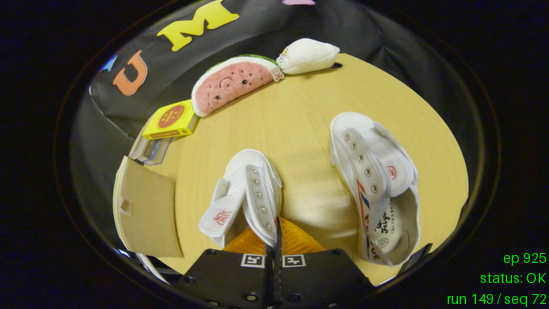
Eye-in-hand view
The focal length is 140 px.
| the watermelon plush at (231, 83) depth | 31cm |
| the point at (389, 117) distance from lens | 19cm |
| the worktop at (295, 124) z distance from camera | 26cm |
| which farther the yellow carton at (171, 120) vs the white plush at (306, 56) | the yellow carton |
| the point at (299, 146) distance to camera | 23cm |
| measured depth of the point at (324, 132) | 22cm |
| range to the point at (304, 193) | 18cm |
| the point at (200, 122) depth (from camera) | 41cm |
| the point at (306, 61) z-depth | 27cm |
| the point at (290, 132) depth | 25cm |
